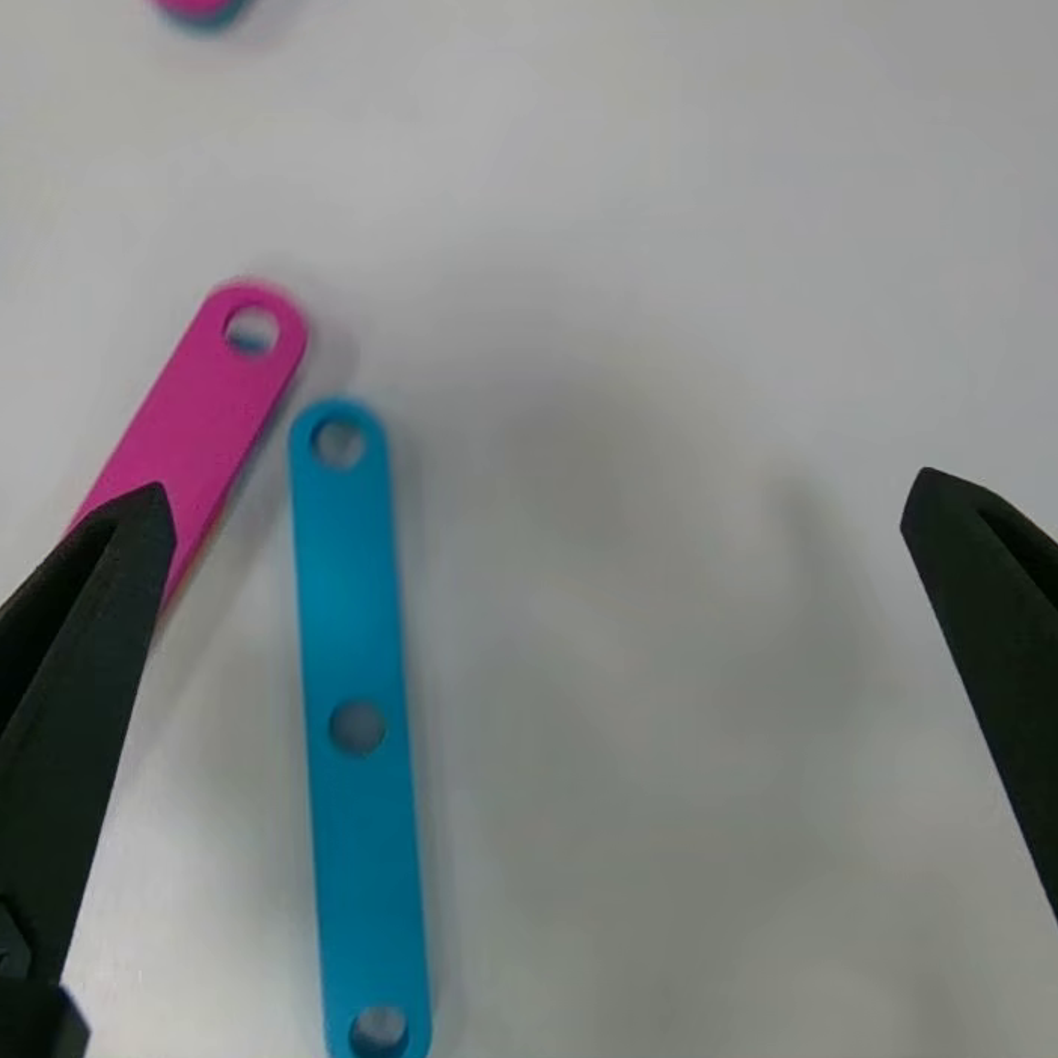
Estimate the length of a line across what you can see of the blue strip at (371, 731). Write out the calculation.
Actual span: about 1.8 cm
Edge pixels: (306, 736), (410, 729)
Span in pixels = sqrt((410 - 306)^2 + (736 - 729)^2) = 104 px
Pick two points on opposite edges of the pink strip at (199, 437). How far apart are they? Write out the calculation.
Actual span: about 2.0 cm
Edge pixels: (142, 404), (244, 463)
Span in pixels = sqrt((244 - 142)^2 + (463 - 404)^2) = 118 px
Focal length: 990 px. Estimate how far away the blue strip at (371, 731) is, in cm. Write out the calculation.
Distance = focal length * actual span / span in pixels = 990 * 1.8 / 104 = 17.1 cm
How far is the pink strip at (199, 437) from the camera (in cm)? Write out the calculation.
Distance = focal length * actual span / span in pixels = 990 * 2.0 / 118 = 16.8 cm
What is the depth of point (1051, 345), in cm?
21.0
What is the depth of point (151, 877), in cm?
16.3
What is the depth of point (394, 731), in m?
0.17
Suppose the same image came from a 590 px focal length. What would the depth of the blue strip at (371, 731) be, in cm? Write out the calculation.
Distance = focal length * actual span / span in pixels = 590 * 1.8 / 104 = 10.2 cm
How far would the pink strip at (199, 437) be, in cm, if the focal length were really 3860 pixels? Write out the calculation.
Distance = focal length * actual span / span in pixels = 3860 * 2.0 / 118 = 65.4 cm
